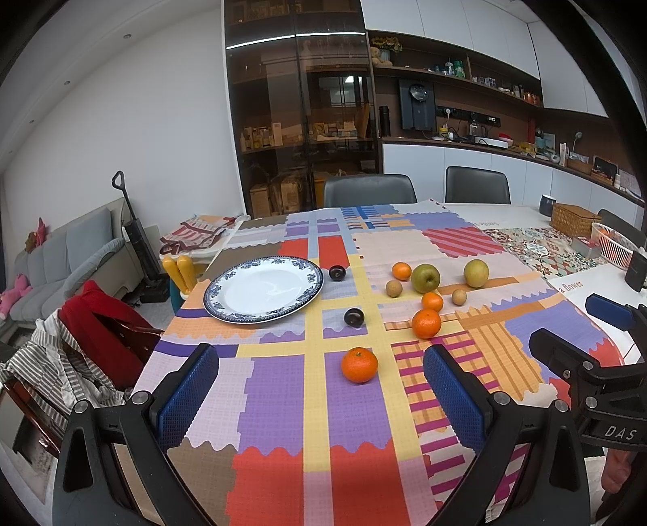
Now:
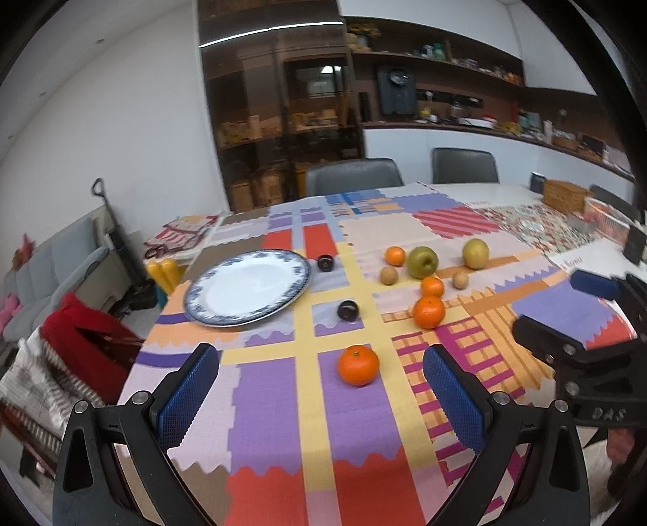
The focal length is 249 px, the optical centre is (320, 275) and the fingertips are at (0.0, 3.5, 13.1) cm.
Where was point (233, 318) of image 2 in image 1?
[250, 317]
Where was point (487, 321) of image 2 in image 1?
[480, 336]
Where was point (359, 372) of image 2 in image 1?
[359, 371]
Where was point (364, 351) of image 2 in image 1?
[365, 352]
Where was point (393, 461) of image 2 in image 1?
[382, 450]
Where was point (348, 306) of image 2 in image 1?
[355, 313]
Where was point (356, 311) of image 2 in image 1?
[362, 318]
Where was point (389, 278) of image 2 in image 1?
[394, 291]
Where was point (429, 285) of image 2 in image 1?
[430, 300]
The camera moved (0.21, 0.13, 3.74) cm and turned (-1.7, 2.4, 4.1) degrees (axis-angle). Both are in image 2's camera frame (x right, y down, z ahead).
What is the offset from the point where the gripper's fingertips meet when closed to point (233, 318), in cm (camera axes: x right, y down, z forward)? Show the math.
Match in image 1: (250, 317)
Lens distortion: small
Corrected for the turn = (250, 317) rotated by (1.7, -2.4, -4.1) degrees = (242, 315)
Disparity in x = 242 − 233 = 9 px, too small to triangulate
Depth ≈ 31.9 cm
Right of the camera ≈ -11.7 cm
Down from the camera ≈ 5.9 cm
From the fingertips = (right, down, depth) − fingertips = (-11.7, 5.9, 31.9) − (0.0, 3.5, 13.1) = (-11.7, 2.4, 18.8) cm
Would closing now pinch that exact spot? no
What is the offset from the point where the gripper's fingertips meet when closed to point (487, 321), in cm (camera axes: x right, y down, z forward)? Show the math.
Match in image 1: (480, 336)
Lens distortion: significant, but it mostly cancels in the depth
Corrected for the turn = (480, 336) rotated by (1.7, -2.4, -4.1) degrees = (468, 316)
Disparity in x = 468 − 487 = -19 px
Pixels from centre = 468 − 320 = 148 px
Depth = (focal length × move right − pixels from centre × move ahead) / disparity = (249 × 0.21 − 148 × 3.74) / (-19) = (52.29 − 553.52) / (-19) = -501.23 / (-19) = 26.4 cm
Right of the camera ≈ 21.5 cm
Down from the camera ≈ 5.9 cm
From the fingertips = (right, down, depth) − fingertips = (21.5, 5.9, 26.4) − (0.0, 3.5, 13.1) = (21.5, 2.4, 13.3) cm
Would closing now pinch that exact spot? no
